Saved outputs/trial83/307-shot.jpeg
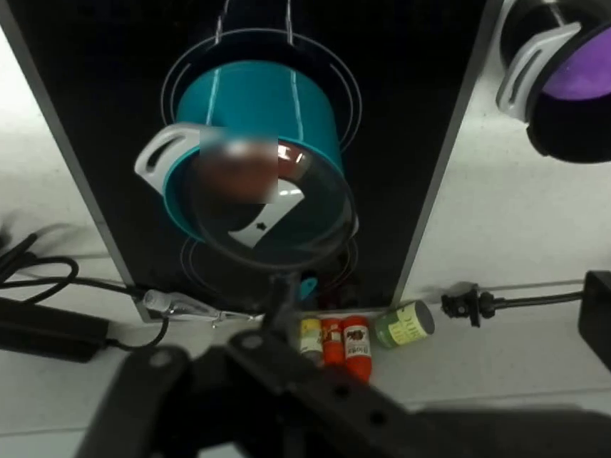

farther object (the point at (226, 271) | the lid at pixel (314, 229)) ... The point at (226, 271).
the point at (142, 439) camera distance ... 0.089 m.
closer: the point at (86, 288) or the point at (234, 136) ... The point at (234, 136).
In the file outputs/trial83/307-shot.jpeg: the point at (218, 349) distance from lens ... 0.121 m.
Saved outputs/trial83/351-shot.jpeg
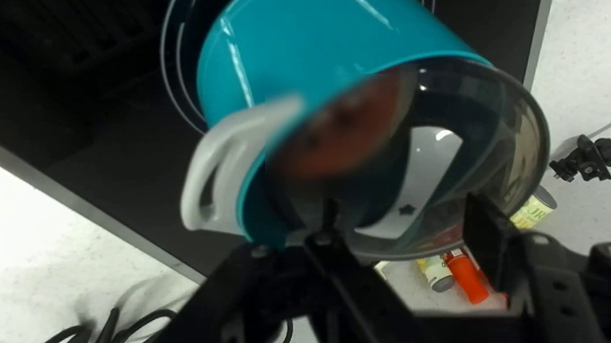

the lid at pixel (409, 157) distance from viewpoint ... 0.145 m.
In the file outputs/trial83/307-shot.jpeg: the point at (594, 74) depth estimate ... 0.297 m.
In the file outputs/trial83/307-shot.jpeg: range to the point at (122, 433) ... 0.090 m.
